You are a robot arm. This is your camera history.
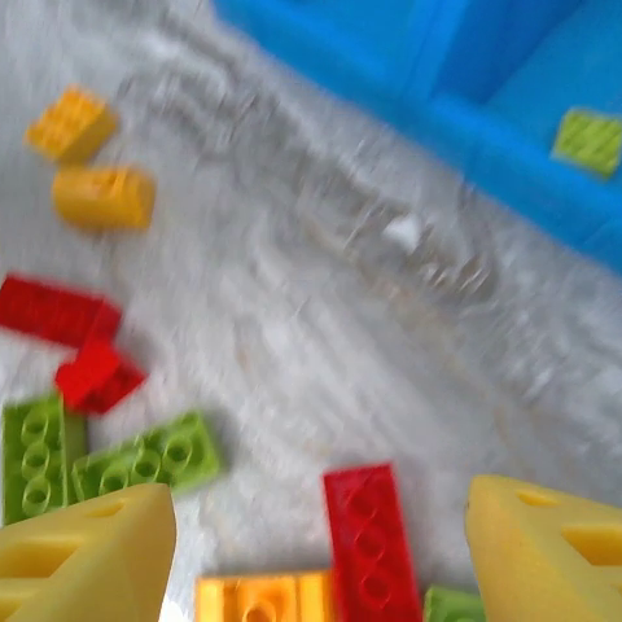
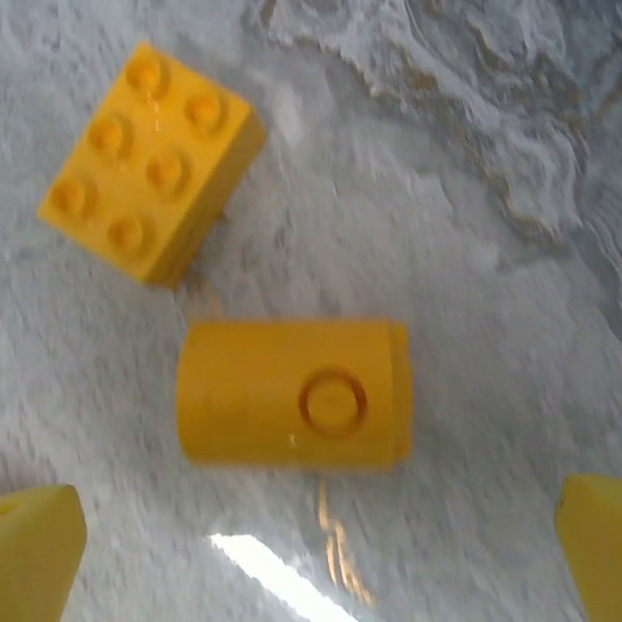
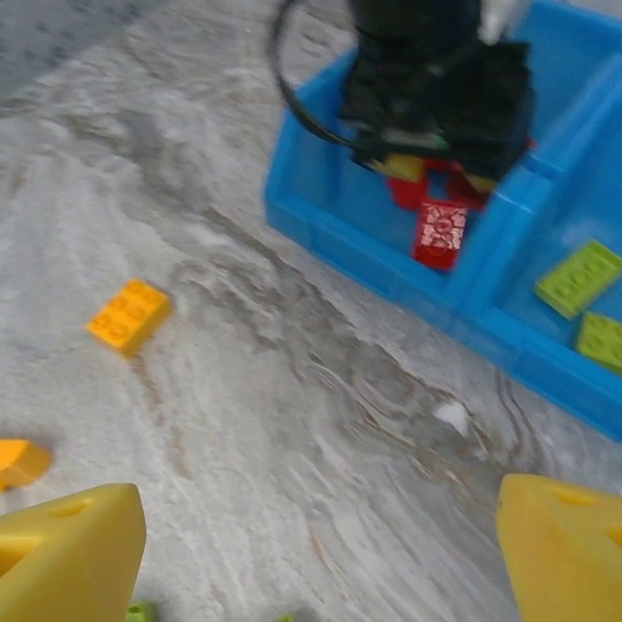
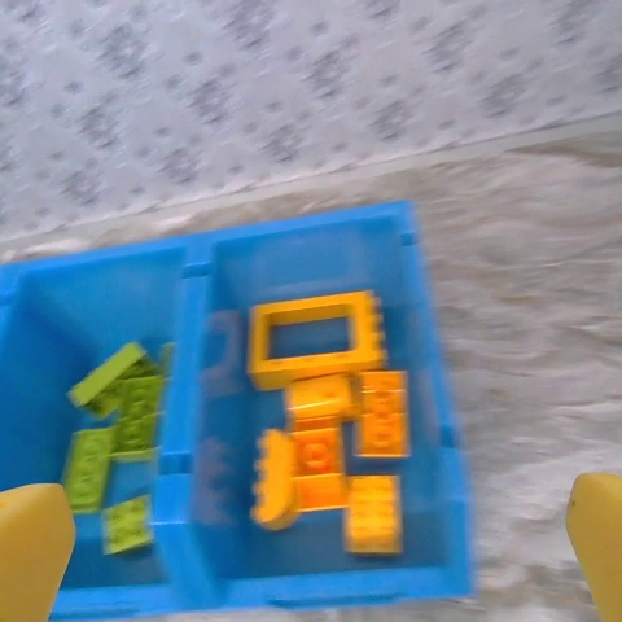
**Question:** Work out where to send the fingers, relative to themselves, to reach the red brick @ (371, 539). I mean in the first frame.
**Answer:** right 23mm, then down 104mm, then forward 80mm

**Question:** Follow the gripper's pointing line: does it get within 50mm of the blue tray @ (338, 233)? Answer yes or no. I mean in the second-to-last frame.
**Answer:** yes

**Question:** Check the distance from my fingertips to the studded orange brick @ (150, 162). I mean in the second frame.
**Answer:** 80mm

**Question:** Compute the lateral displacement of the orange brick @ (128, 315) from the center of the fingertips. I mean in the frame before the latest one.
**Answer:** left 123mm

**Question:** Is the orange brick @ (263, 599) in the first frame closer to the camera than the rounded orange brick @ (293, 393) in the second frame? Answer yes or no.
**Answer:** no

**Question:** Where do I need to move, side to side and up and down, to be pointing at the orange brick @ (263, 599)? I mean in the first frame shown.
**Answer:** left 22mm, then down 125mm

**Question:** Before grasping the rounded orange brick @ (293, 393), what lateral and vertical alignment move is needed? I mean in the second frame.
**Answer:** left 5mm, then up 15mm

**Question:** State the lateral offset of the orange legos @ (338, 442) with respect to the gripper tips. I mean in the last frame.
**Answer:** right 16mm

